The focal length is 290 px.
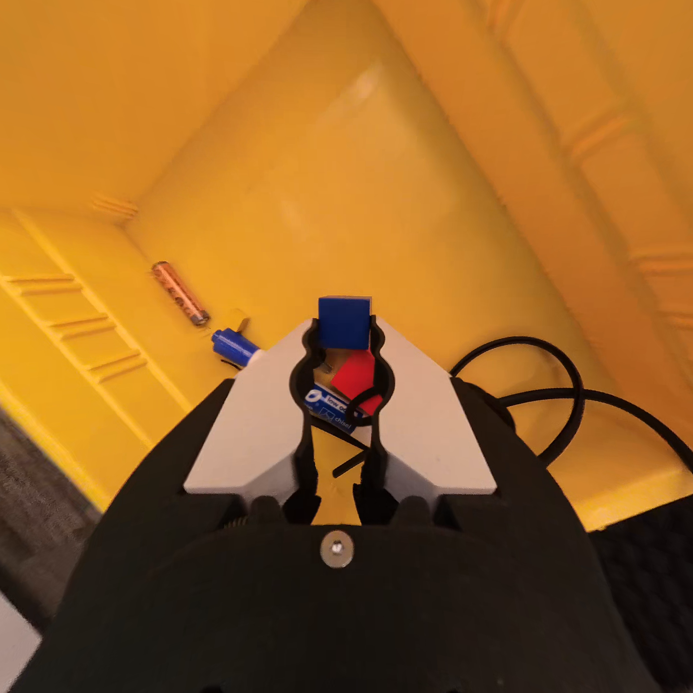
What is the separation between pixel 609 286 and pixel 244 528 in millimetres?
157

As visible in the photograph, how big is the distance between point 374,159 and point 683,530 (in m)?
0.263

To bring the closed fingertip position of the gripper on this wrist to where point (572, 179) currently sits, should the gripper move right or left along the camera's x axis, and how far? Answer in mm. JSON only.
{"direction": "right", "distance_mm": 82}

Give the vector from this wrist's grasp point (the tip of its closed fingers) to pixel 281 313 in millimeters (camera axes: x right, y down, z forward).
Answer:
(-40, -6, 30)

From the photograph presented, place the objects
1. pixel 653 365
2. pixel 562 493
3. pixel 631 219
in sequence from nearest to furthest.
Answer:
pixel 562 493 < pixel 631 219 < pixel 653 365

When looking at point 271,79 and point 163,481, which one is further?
point 271,79

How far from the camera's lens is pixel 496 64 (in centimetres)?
10.2

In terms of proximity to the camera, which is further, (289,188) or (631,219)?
(289,188)

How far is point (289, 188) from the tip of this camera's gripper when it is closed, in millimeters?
82

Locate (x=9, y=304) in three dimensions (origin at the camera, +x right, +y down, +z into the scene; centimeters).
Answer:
(-13.4, -1.7, 11.6)

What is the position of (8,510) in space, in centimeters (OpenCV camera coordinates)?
(-165.7, 80.7, 142.7)

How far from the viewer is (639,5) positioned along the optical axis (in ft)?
0.206

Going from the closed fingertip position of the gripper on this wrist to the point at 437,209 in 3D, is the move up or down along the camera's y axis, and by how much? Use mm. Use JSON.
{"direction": "up", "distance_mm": 59}

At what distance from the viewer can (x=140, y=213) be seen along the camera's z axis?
0.180 metres

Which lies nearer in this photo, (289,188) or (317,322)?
(317,322)

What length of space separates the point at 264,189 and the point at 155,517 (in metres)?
0.165

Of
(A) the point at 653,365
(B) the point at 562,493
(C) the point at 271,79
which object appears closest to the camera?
(B) the point at 562,493

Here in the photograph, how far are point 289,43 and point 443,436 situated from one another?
7.77 inches

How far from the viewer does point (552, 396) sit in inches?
6.24

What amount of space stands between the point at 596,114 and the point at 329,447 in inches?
7.79

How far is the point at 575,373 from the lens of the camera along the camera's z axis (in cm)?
15.0

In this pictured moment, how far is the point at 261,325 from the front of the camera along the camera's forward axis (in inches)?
7.35

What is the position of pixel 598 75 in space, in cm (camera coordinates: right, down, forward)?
(6.7, -7.2, 7.8)

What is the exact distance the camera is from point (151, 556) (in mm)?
53

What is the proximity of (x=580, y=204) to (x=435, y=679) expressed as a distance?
0.463ft

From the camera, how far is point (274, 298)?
181 millimetres

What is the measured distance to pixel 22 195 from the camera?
133 mm
